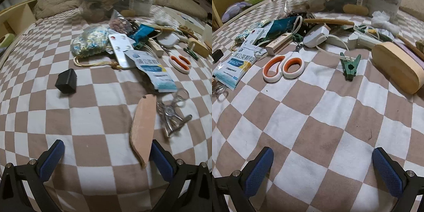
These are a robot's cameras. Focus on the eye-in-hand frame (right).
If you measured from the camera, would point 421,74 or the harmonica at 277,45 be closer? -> point 421,74
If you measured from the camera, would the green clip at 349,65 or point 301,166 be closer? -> point 301,166
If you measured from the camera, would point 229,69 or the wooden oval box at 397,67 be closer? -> the wooden oval box at 397,67
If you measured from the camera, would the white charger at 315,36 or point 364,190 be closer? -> point 364,190
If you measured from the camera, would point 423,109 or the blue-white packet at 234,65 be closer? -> point 423,109
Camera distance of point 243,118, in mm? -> 124 mm
